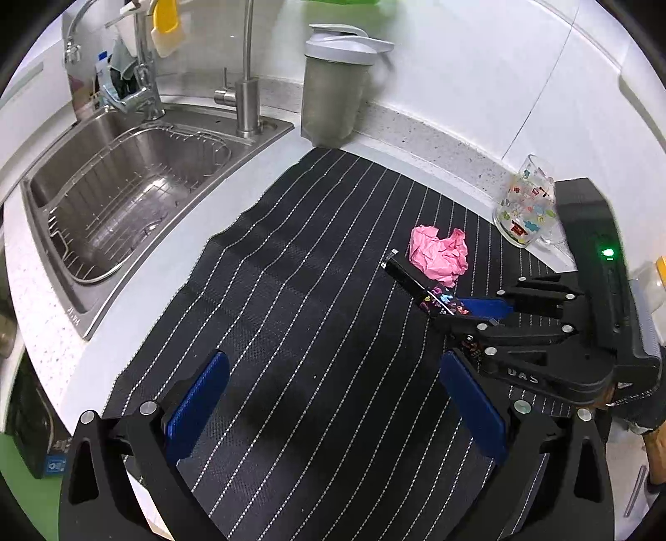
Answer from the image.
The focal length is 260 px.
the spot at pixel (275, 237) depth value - 0.231 m
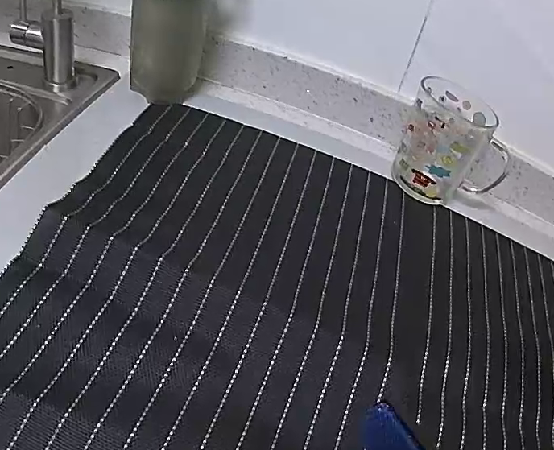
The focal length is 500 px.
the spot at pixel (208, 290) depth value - 0.351 m
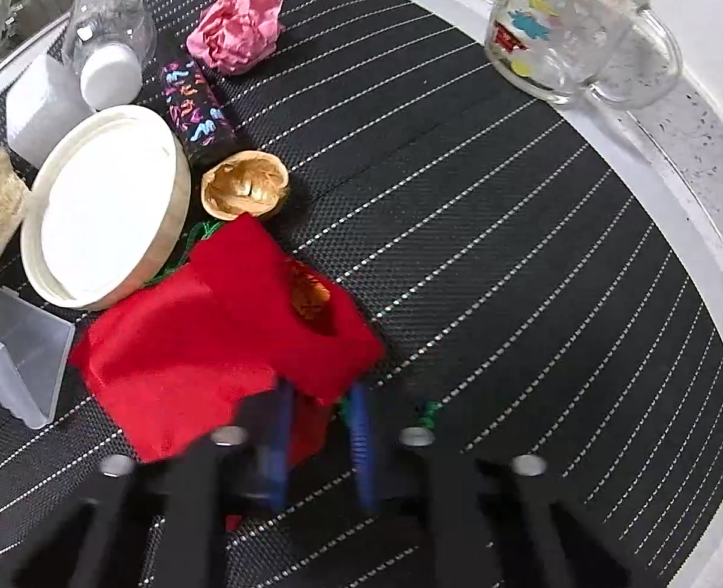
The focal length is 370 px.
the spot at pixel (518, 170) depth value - 0.165 m
